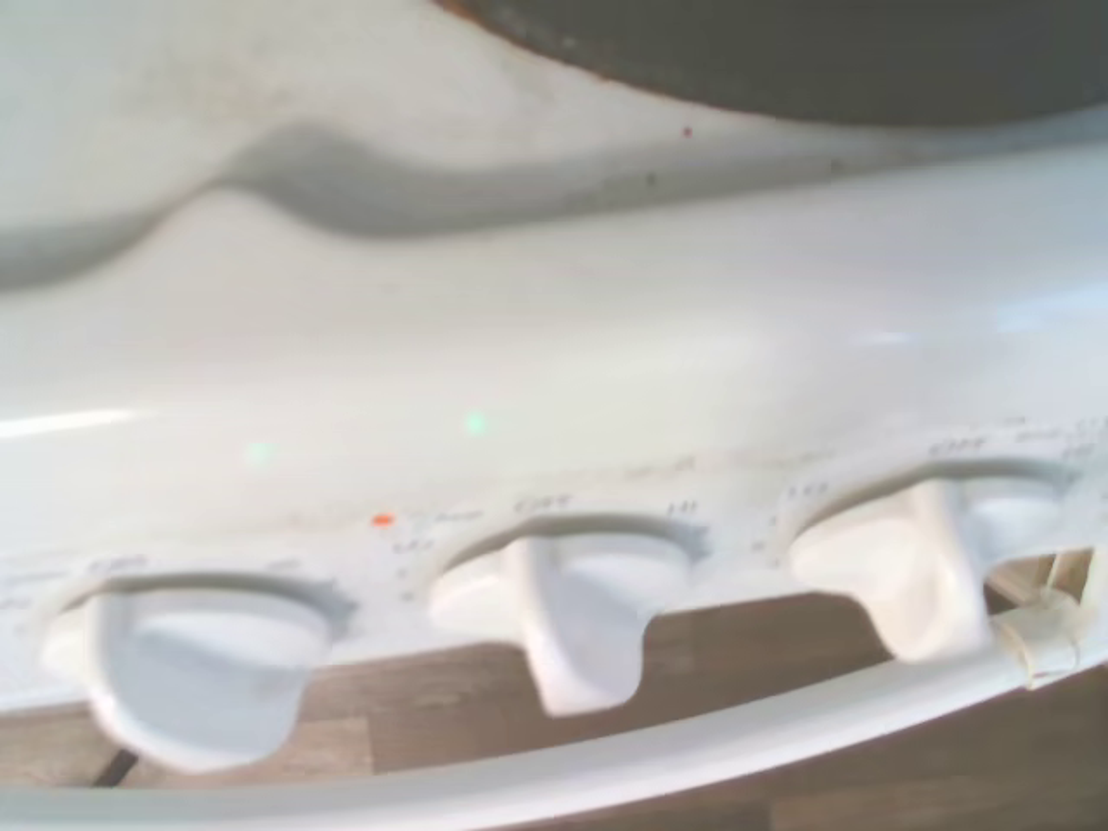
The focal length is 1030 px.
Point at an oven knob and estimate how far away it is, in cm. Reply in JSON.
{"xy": [575, 598], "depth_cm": 17.9}
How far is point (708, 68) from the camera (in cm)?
14.3
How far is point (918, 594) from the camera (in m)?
0.18
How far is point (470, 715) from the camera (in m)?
1.07
